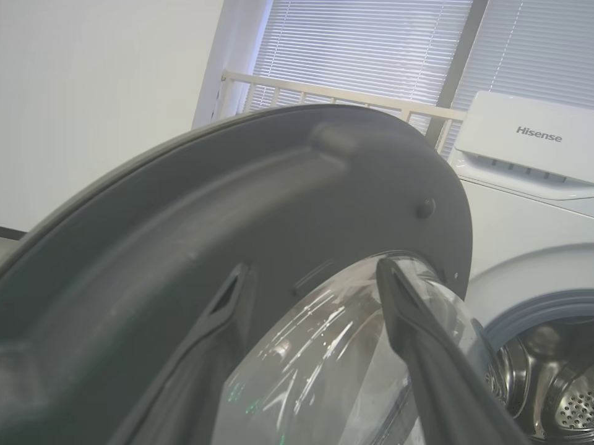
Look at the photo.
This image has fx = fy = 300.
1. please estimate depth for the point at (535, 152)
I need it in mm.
around 355mm
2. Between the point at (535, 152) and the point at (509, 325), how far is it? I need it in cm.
around 22.8cm
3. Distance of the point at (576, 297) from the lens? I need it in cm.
around 34.4cm
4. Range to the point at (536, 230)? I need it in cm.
around 35.6cm
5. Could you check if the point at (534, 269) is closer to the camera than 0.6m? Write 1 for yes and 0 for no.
1
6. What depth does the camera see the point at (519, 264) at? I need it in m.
around 0.375m
